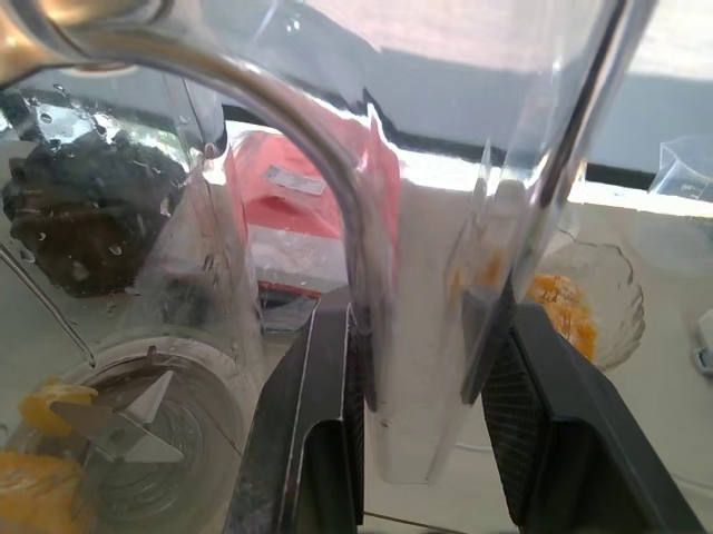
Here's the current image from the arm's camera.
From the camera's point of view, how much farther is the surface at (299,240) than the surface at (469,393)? 12 in
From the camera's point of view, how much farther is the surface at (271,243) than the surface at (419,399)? 11 in
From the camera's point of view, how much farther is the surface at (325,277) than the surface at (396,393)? 11 in
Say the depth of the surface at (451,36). 4 in
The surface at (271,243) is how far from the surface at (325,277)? 2 in
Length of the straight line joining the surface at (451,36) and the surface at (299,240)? 11 in
